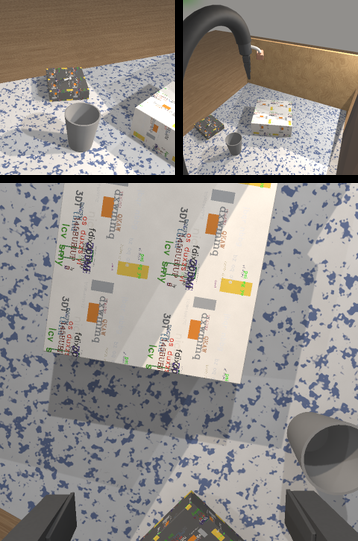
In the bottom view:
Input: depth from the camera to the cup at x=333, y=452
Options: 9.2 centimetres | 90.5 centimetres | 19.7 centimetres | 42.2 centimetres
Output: 42.2 centimetres
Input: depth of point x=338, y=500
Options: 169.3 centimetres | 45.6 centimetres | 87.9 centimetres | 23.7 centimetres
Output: 45.6 centimetres
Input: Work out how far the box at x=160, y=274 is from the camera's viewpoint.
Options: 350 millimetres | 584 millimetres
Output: 350 millimetres
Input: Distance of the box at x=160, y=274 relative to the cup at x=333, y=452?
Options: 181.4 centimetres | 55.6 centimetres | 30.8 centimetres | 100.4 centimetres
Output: 30.8 centimetres
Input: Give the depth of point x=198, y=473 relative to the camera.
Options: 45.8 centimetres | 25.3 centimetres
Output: 45.8 centimetres
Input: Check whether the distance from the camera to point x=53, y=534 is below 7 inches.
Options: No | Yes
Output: Yes
